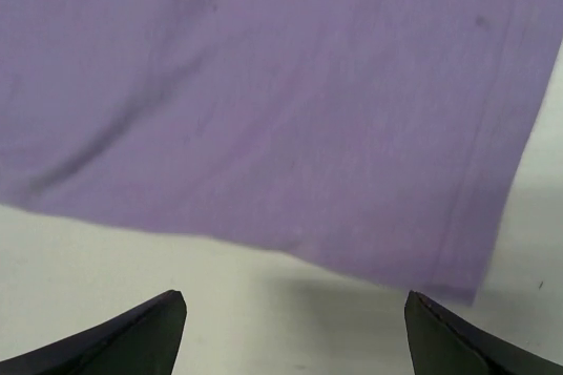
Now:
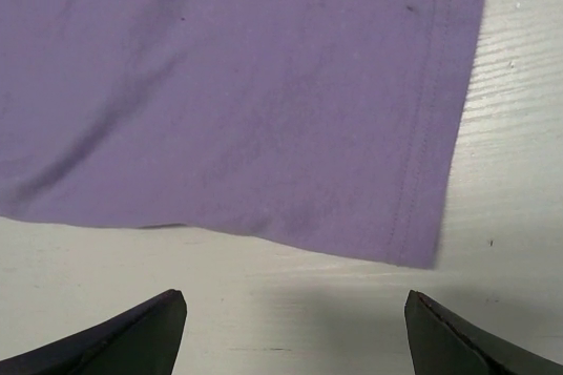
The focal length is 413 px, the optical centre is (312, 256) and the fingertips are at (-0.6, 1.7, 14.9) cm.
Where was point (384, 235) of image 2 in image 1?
[428, 265]
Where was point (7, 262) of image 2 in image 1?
[16, 252]
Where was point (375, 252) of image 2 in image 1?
[416, 283]
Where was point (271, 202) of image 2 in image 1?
[305, 222]
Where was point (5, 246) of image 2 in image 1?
[14, 236]
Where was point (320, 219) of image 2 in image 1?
[358, 243]
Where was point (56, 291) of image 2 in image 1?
[67, 285]
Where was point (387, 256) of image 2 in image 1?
[428, 288]
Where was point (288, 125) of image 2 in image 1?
[328, 139]
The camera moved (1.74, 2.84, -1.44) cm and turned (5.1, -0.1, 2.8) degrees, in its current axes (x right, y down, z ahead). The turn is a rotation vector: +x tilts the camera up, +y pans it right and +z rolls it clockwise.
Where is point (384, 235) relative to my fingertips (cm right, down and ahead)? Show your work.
In image 1: (428, 265)
Lens distortion: small
Corrected for the turn = (428, 265) rotated by (-5.1, 0.1, -2.8) degrees = (431, 296)
Disparity in y = 296 - 235 = 61 px
Pixels from centre = 296 - 256 = 40 px
Depth = (focal length * move down - pixels from centre * move ahead) / disparity = (413 * 2.84 - 40 * (-1.44)) / 61 = (1172.92 - (-57.6)) / 61 = 1230.52 / 61 = 20.2 cm
Right of the camera = (x - centre x) * depth / focal length = (384 - 312) * 20.2 / 413 = 3.5 cm
Down from the camera = (y - centre y) * depth / focal length = (235 - 256) * 20.2 / 413 = -1.0 cm
Offset = (right, down, depth) - fingertips = (3.5, -1.0, 20.2) - (-0.6, 1.7, 14.9) = (4.1, -2.7, 5.3) cm
Would closing now pinch that exact spot? no
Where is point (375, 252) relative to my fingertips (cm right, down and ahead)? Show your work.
In image 1: (416, 283)
Lens distortion: small
Corrected for the turn = (416, 283) rotated by (-5.1, 0.1, -2.8) degrees = (420, 315)
Disparity in y = 315 - 252 = 63 px
Pixels from centre = 315 - 256 = 59 px
Depth = (focal length * move down - pixels from centre * move ahead) / disparity = (413 * 2.84 - 59 * (-1.44)) / 63 = (1172.92 - (-84.96)) / 63 = 1257.88 / 63 = 20.0 cm
Right of the camera = (x - centre x) * depth / focal length = (375 - 312) * 20.0 / 413 = 3.1 cm
Down from the camera = (y - centre y) * depth / focal length = (252 - 256) * 20.0 / 413 = -0.2 cm
Offset = (right, down, depth) - fingertips = (3.1, -0.2, 20.0) - (-0.6, 1.7, 14.9) = (3.7, -1.9, 5.1) cm
Would closing now pinch that exact spot? no
